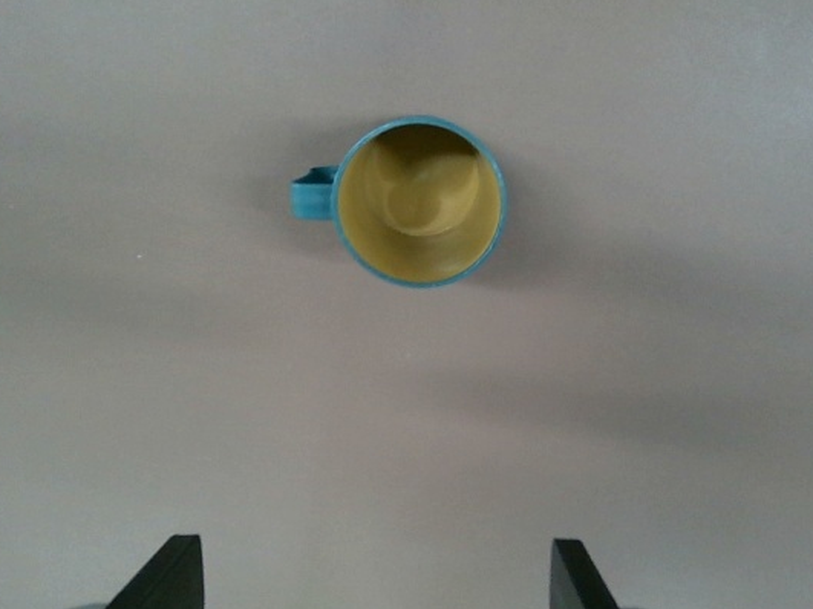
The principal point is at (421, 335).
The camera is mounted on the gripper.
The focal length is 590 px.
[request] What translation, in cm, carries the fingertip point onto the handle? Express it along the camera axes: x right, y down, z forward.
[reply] -4.3, -13.1, 12.8
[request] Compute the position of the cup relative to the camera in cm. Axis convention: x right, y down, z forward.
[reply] -0.6, -8.6, 37.2
